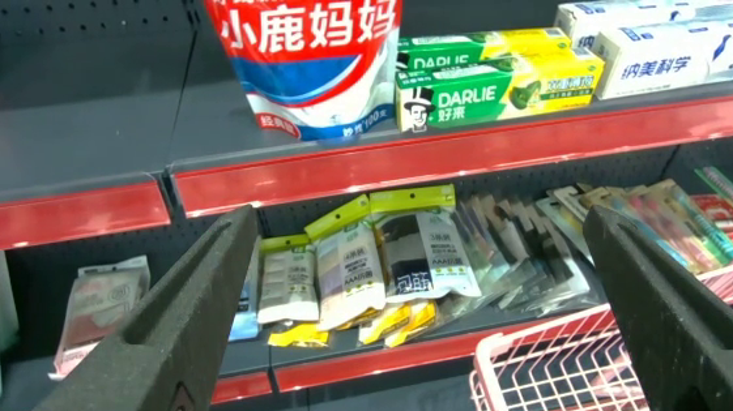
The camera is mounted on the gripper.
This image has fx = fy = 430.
### gripper aperture needed for the white pack located at <286, 298> in meters? Round it. Answer in JSON.
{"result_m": 0.08}

